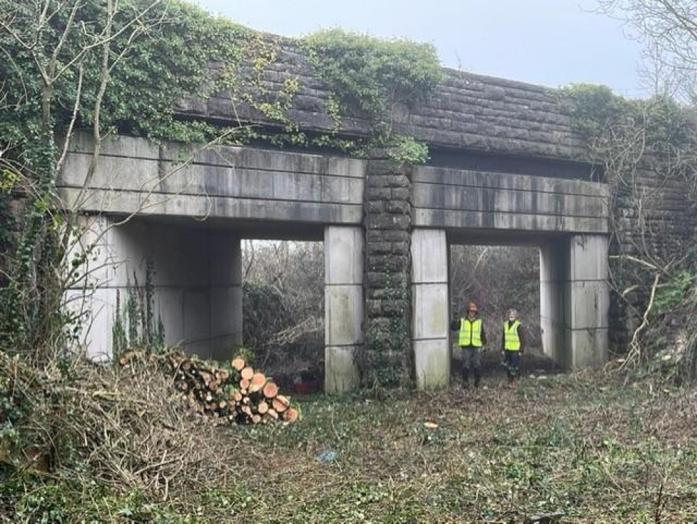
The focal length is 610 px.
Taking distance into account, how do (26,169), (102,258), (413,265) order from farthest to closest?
(413,265) > (102,258) > (26,169)

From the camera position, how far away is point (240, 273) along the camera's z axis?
16.1 m

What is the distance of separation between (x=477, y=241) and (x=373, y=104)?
5955 mm

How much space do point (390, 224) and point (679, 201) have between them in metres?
7.67

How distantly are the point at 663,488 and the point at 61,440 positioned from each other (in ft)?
17.7

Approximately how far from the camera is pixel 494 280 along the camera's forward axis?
22.8 metres

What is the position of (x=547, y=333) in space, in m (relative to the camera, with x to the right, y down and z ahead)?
(5.10, 1.83, 15.65)

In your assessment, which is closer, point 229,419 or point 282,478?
point 282,478

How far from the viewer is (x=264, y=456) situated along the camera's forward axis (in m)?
7.21

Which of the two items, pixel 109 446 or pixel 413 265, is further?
pixel 413 265

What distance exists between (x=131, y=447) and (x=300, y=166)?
6.16 meters

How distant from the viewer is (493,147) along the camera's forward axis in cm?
1269

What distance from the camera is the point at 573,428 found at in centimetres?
795

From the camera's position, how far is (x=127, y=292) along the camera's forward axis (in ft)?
32.6

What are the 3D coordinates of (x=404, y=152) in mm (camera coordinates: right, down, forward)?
(1046, -2033, 11367)

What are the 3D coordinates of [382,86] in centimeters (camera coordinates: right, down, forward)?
(65, -338, 1176)

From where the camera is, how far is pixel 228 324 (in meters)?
15.0

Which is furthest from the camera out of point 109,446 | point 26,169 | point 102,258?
point 102,258

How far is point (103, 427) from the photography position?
231 inches

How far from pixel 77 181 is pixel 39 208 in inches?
103

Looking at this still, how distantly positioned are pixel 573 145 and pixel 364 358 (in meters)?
6.97

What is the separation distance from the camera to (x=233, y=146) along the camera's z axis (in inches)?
409

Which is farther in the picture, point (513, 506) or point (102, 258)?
point (102, 258)
